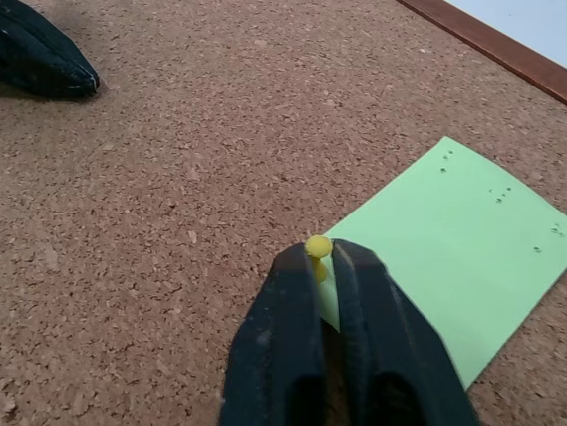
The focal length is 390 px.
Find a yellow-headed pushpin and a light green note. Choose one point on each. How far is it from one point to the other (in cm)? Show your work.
Yellow-headed pushpin: at (318, 245), depth ≈ 9.8 cm
Light green note: at (468, 240), depth ≈ 11.4 cm
Offset in the image plane ≈ 4.5 cm
Depth offset = 11.4 - 9.8 = 1.6 cm
Distance = √(offset in the image plane² + depth offset²) = √(4.5² + 1.6²) = 4.8 cm
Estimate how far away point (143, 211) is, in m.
0.122
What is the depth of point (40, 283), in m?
0.107
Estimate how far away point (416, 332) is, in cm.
6.8
